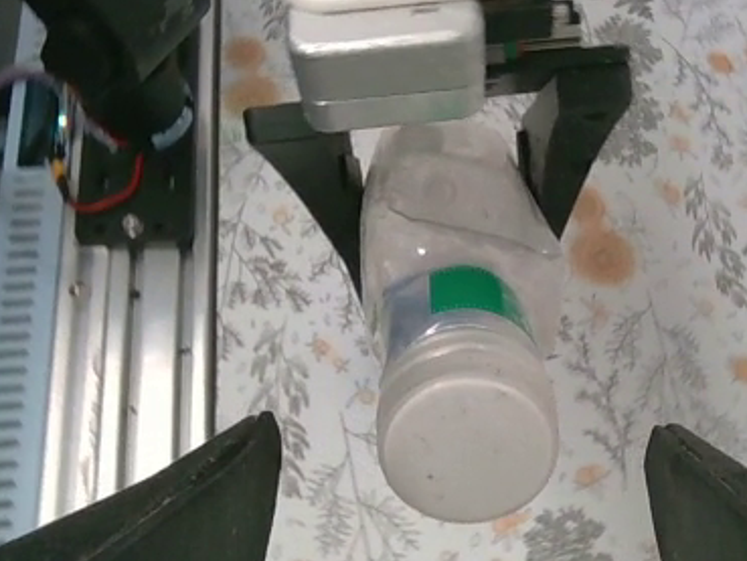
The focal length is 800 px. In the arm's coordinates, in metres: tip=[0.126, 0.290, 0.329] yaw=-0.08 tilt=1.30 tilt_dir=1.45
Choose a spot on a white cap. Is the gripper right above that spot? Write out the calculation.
White cap: pixel (464, 402)
Where the gripper would land: (440, 485)
Offset right in the picture ≈ 0.003 m
Offset up in the picture ≈ 0.014 m
Picture right, in the arm's axes = (cos(yaw), sin(yaw)) = (cos(-0.08), sin(-0.08)) = (0.997, -0.080)
Picture up, in the arm's axes = (-sin(yaw), cos(yaw)) = (0.080, 0.997)
Move = offset right × picture right + offset up × picture up = 0.003 × (0.997, -0.080) + 0.014 × (0.080, 0.997) = (0.004, 0.014) m
Target = tip + move = (0.126, 0.290) + (0.004, 0.014) = (0.130, 0.304) m
Distance to move = √(0.004² + 0.014²) = 0.015 m
Lined up (within 0.02 m)? 0.015 < 0.02, so yes
